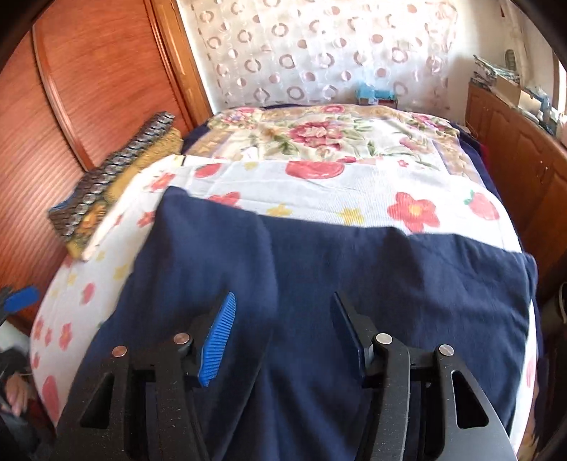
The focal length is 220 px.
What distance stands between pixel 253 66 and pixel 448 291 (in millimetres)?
2106

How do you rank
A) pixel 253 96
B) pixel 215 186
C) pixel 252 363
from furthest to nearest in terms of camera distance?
pixel 253 96, pixel 215 186, pixel 252 363

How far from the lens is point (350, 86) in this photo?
4.846 feet

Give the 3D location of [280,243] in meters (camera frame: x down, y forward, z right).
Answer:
(0.010, 0.175, -0.003)

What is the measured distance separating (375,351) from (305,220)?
131 millimetres

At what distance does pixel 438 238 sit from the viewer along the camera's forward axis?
0.454ft

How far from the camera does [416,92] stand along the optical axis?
1.27 meters

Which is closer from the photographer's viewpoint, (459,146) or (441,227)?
(441,227)

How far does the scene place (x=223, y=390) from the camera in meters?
0.10

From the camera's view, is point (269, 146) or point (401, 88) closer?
point (269, 146)

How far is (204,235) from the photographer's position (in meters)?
0.17

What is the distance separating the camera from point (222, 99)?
74.30 inches

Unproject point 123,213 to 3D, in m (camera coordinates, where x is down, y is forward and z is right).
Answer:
(-0.031, 0.294, -0.259)

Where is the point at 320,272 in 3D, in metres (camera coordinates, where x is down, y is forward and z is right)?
(0.029, 0.153, 0.026)

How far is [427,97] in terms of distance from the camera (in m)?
1.26

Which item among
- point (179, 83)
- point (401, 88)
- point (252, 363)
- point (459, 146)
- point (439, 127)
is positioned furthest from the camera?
point (401, 88)

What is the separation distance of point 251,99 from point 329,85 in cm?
73.4

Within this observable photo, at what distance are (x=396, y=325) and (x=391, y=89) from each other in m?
1.89

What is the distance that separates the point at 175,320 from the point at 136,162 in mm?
308

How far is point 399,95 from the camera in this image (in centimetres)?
135.8

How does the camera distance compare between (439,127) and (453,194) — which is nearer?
(453,194)

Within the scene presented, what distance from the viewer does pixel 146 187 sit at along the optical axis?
0.33 metres

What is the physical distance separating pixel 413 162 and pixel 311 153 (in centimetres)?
36.7
